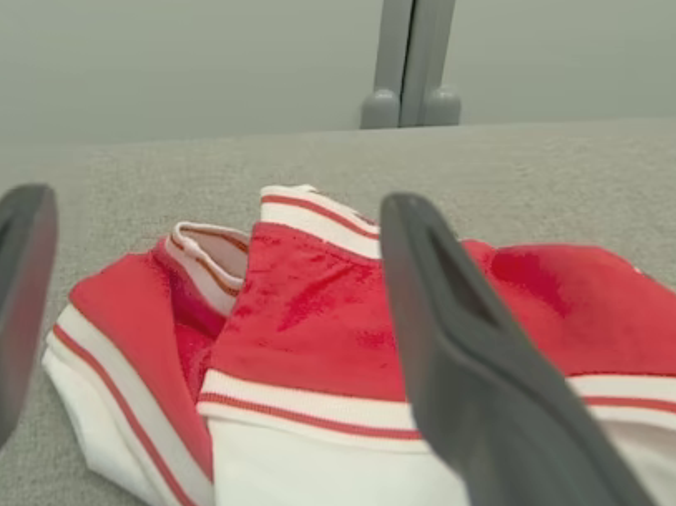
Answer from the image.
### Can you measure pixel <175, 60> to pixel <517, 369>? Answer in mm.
Roughly 744 mm in a straight line.

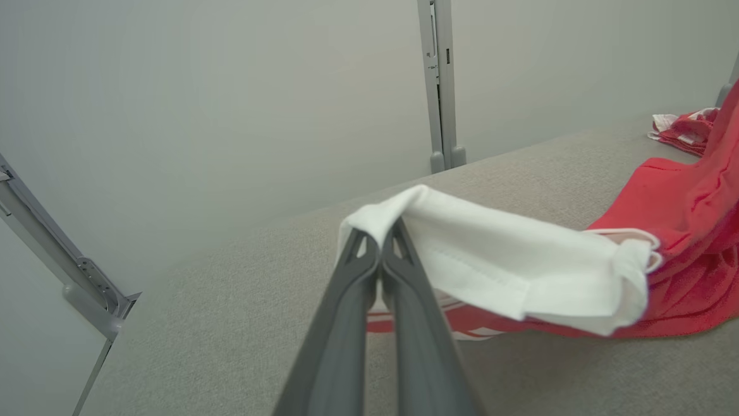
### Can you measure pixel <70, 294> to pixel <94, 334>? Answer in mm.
Roughly 114 mm in a straight line.

